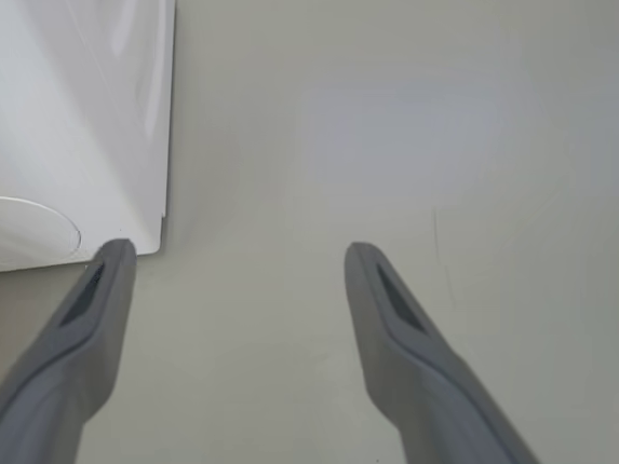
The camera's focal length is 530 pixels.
What depth does the camera see the point at column 99, row 50 at, in millimeters? Reply in plain English.
330 millimetres, roughly.

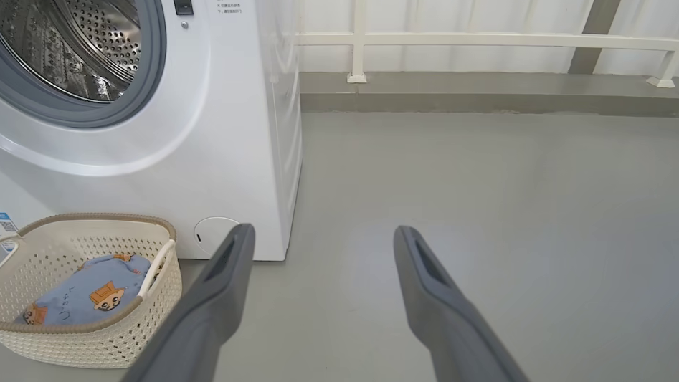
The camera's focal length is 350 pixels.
What depth does the camera see the white railing at column 500, row 42 at, in millimeters? Reply in plain English.
1186 millimetres, roughly.

